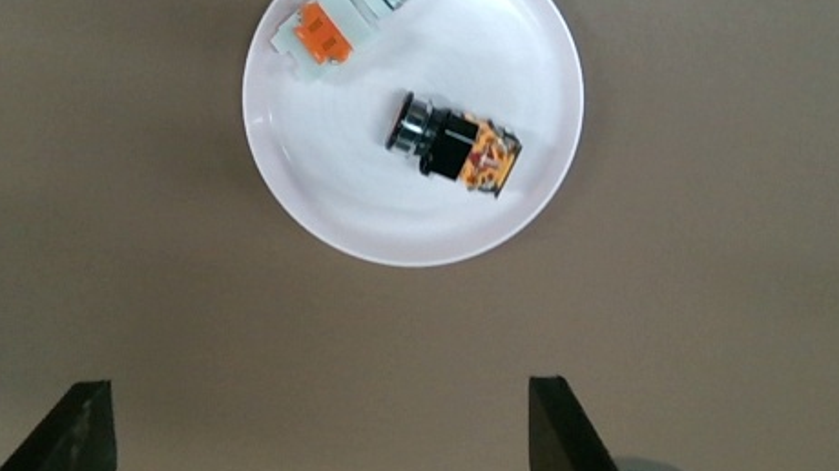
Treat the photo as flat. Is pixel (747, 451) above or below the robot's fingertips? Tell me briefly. In the photo, pixel (747, 451) is below the robot's fingertips.
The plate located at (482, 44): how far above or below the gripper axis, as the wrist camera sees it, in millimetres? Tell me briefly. Looks like 82 millimeters up.
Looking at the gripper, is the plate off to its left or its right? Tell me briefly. Right, judging by the image.
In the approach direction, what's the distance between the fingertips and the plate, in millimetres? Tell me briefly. 231 millimeters from the fingertips.
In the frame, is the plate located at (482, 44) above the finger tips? Yes.
